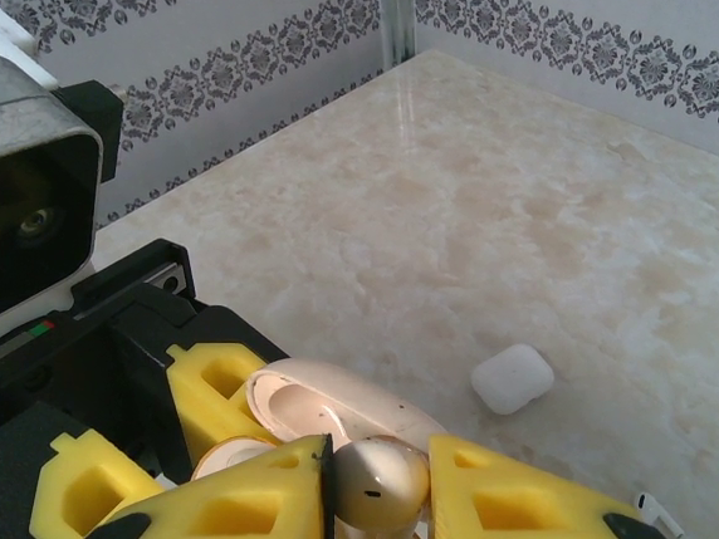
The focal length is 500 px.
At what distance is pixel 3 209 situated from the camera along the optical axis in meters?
0.086

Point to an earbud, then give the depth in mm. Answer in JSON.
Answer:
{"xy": [382, 469], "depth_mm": 81}

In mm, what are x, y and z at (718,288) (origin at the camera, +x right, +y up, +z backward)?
(318, -17, -424)

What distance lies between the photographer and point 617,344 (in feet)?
1.311

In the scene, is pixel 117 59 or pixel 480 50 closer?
pixel 117 59

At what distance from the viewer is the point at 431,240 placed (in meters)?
0.505

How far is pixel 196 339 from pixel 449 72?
70.3 centimetres

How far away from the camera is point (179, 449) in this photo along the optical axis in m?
0.136

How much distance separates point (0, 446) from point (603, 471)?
0.355m

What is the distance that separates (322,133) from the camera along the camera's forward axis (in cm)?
66.3

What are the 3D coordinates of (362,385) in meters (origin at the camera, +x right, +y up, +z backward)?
(0.001, -0.025, -0.105)

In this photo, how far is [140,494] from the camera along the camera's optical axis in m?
0.098

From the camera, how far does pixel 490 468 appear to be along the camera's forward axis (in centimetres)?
7.5

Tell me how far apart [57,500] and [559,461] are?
0.335 metres

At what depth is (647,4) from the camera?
0.515m

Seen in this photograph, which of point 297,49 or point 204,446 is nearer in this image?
point 204,446

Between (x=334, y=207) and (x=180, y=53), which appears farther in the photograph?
(x=180, y=53)

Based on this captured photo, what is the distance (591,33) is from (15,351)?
65.7 centimetres
